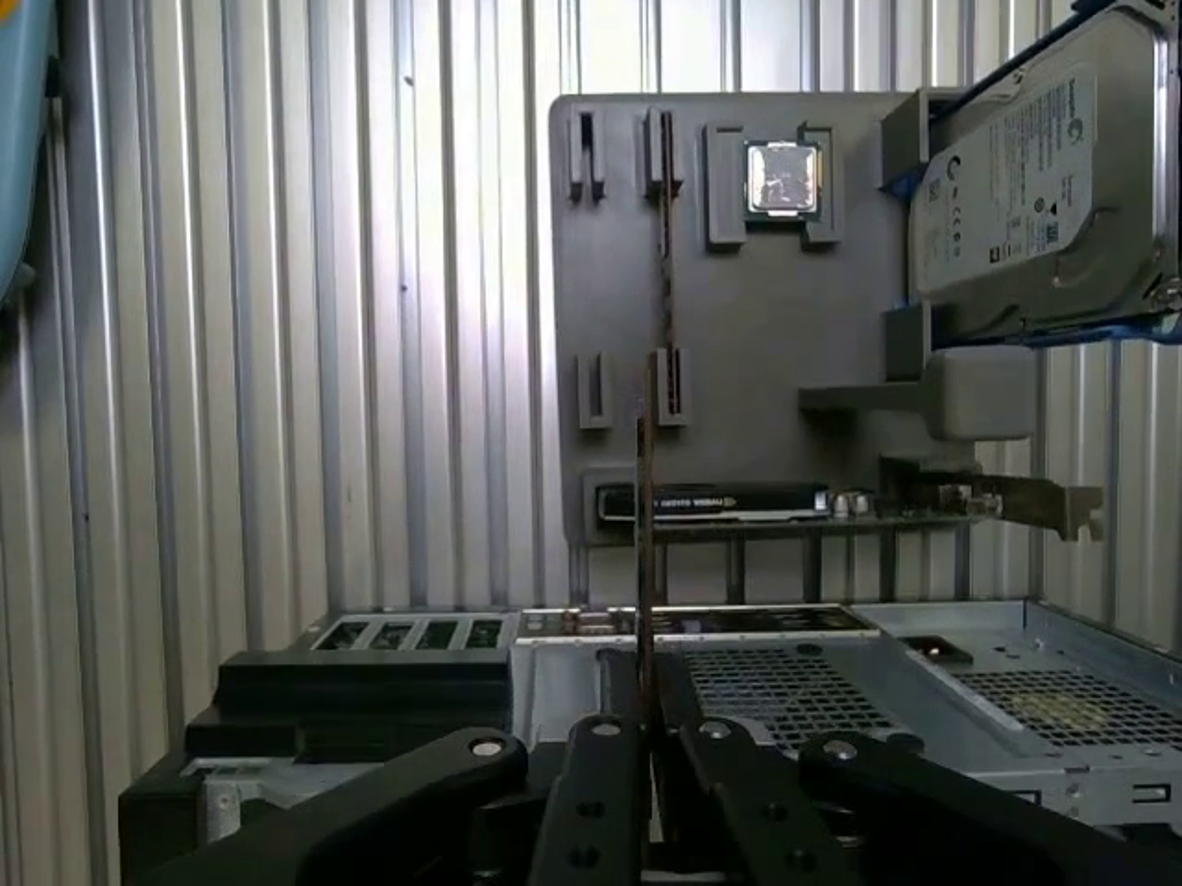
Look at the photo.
The camera's distance to the processor chip at (782, 167) comes out to 33.5 centimeters.
The span of the processor chip at (782, 167) from edge to edge is 3.4 centimeters.
